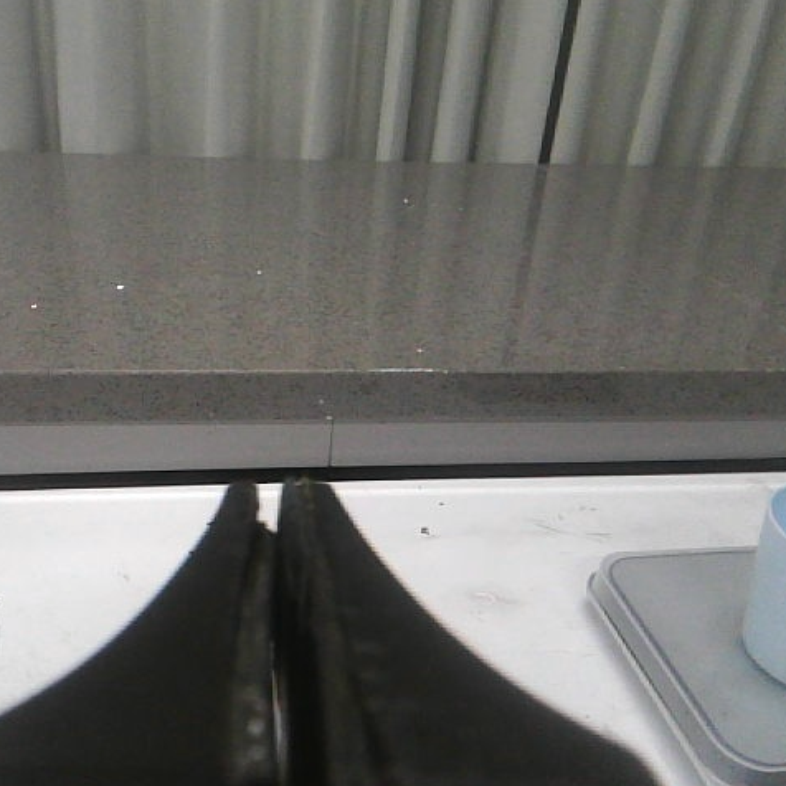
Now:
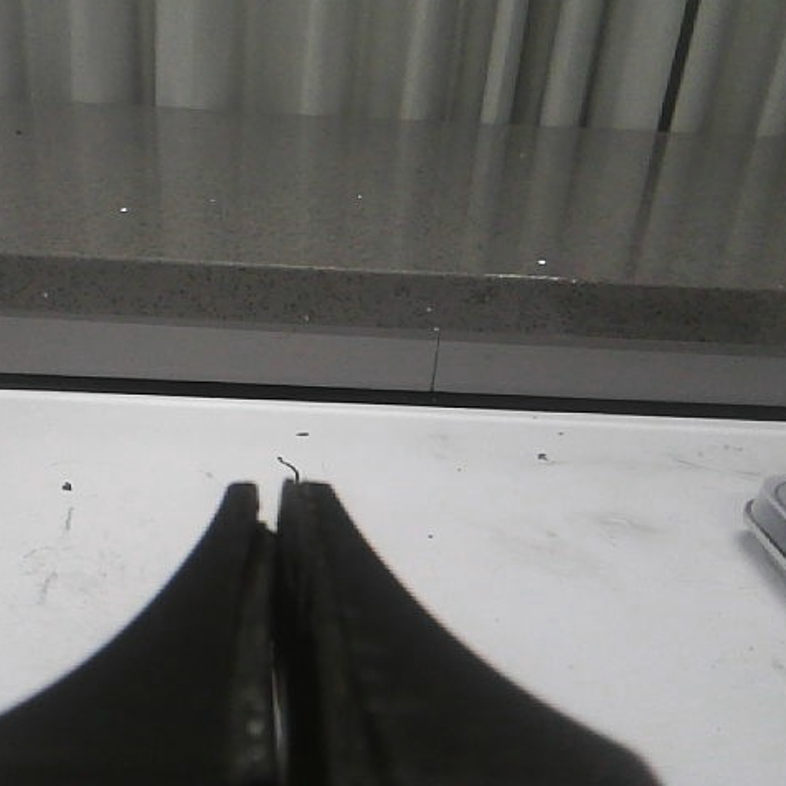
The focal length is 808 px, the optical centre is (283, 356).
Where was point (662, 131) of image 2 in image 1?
[543, 163]
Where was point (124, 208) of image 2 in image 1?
[35, 304]
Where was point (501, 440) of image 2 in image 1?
[389, 515]
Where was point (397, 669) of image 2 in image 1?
on the gripper
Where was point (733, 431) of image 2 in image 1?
[590, 490]
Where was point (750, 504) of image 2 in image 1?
[592, 578]
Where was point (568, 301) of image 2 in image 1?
[443, 388]
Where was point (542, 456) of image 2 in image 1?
[424, 530]
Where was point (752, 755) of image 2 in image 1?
out of view
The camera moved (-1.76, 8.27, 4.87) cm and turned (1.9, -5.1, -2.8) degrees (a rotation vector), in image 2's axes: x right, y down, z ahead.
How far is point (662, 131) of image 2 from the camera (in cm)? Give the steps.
In image 1: (543, 163)
Lens distortion: small
With the camera's turn undone = (543, 163) rotated by (-1.9, 5.1, 2.8) degrees = (632, 200)
Parallax in y = 200 - 131 = 69 px
Pixels from centre = 200 - 356 = -156 px
Depth = (focal length × move down - pixels from centre × move ahead) / parallax = (808 × 8.27 - (-156) × 4.87) / 69 = (6682.16 - (-759.72)) / 69 = 7441.88 / 69 = 107.9 cm
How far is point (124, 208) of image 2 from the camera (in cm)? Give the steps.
In image 1: (35, 304)
Lens distortion: small
With the camera's turn undone = (35, 304) rotated by (-1.9, 5.1, 2.8) degrees = (114, 322)
Parallax in y = 322 - 208 = 114 px
Pixels from centre = 322 - 356 = -34 px
Depth = (focal length × move down - pixels from centre × move ahead) / parallax = (808 × 8.27 - (-34) × 4.87) / 114 = (6682.16 - (-165.58)) / 114 = 6847.74 / 114 = 60.1 cm
